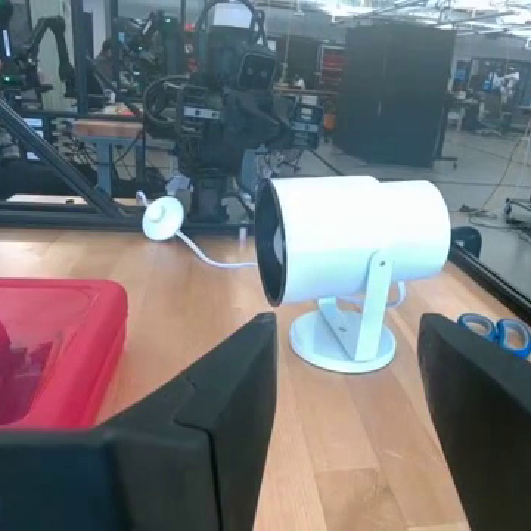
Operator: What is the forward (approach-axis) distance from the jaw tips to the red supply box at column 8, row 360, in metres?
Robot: 0.225 m.
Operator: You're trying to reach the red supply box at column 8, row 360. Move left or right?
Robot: Left, judging by the image.
